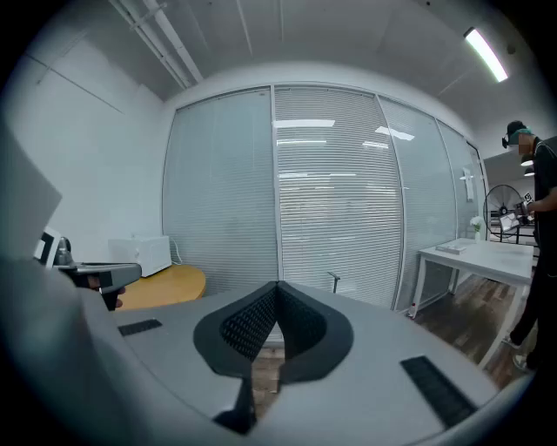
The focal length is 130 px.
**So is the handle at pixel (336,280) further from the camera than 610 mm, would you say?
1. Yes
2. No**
1

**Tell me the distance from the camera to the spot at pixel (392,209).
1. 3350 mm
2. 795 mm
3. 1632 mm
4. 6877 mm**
2

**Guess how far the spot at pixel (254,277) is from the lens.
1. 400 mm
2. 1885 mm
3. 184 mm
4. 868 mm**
4

